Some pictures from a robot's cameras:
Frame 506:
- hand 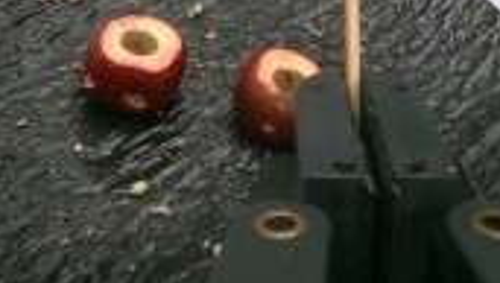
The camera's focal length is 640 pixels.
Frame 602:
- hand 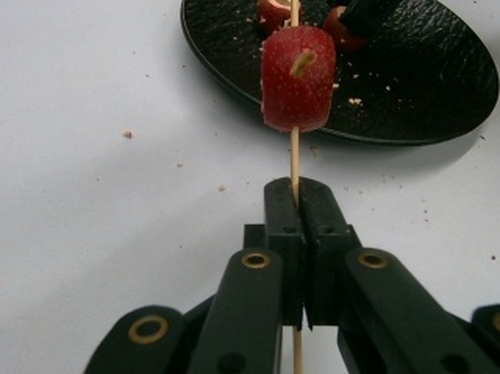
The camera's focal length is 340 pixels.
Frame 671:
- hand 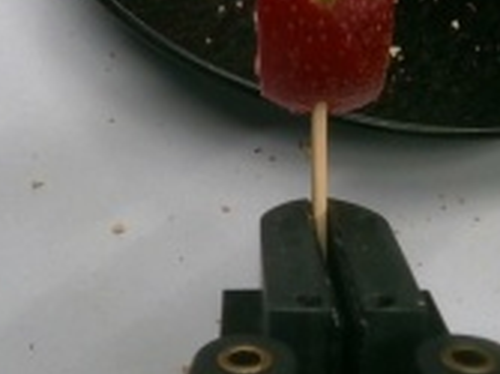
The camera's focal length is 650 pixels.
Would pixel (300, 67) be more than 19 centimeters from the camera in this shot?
Nope.
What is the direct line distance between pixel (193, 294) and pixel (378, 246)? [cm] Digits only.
7.1
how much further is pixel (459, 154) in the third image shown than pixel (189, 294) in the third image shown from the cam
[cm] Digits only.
4.0
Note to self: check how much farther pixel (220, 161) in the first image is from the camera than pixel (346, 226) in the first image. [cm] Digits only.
12.0
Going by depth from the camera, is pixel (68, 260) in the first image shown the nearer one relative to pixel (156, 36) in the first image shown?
Yep.
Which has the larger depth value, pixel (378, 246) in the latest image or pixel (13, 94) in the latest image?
pixel (13, 94) in the latest image
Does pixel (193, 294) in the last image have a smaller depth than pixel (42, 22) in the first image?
Yep.
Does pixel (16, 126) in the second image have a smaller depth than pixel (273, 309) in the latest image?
Nope.
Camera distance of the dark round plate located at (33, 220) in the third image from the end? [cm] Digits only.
16.8
